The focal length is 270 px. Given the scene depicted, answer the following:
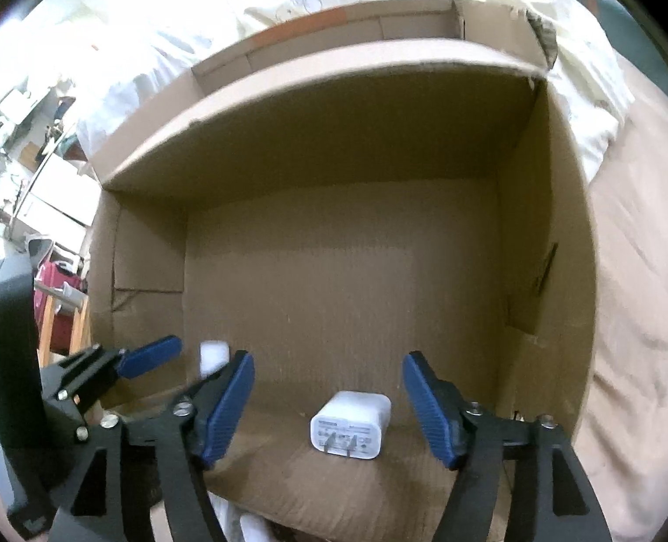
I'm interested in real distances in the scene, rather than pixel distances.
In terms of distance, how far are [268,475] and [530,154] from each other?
0.204 meters

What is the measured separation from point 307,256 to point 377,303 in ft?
0.196

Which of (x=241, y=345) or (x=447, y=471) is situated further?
(x=241, y=345)

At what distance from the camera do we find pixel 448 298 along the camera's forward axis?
0.157 m

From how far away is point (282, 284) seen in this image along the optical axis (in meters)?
0.196

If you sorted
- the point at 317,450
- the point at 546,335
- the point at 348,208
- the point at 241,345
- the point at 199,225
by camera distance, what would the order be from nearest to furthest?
the point at 546,335 → the point at 317,450 → the point at 348,208 → the point at 241,345 → the point at 199,225

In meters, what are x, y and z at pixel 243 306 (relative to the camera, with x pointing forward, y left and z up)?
(0.206, 0.073, -0.028)

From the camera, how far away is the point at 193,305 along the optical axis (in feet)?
0.745

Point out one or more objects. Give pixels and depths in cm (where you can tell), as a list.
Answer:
- beige blanket [631, 290]
- white plug adapter [351, 425]: 13.1 cm

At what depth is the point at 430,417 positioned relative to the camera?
7.2cm

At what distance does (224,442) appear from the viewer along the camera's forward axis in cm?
6.6

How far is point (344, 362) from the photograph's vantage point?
174mm

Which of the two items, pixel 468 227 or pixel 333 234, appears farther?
pixel 333 234

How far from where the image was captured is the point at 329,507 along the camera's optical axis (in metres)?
0.088

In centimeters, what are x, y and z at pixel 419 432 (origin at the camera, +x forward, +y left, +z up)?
(15.1, -5.8, -10.8)

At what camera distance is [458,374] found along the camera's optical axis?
0.148m

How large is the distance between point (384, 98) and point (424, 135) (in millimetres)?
35

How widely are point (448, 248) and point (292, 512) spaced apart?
17.1 cm
